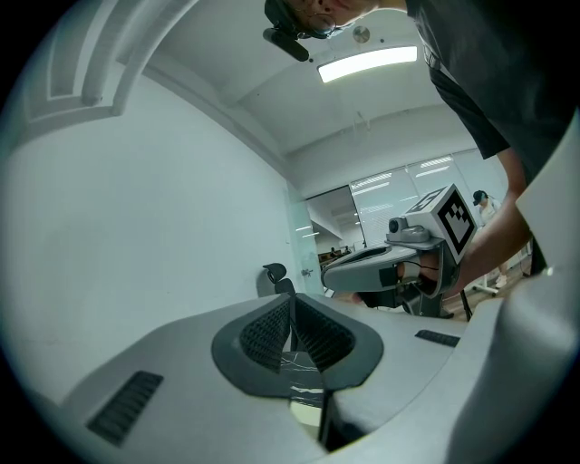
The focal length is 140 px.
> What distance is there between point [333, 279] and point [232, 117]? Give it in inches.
About 82.1 in.
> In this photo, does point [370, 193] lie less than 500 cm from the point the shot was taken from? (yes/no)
Yes
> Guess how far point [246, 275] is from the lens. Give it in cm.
I'd estimate 105.0 cm.
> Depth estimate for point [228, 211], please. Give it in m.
I'd say 1.035 m.
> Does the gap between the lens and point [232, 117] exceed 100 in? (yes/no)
No
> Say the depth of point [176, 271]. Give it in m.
Point [176, 271] sits about 0.603 m away.
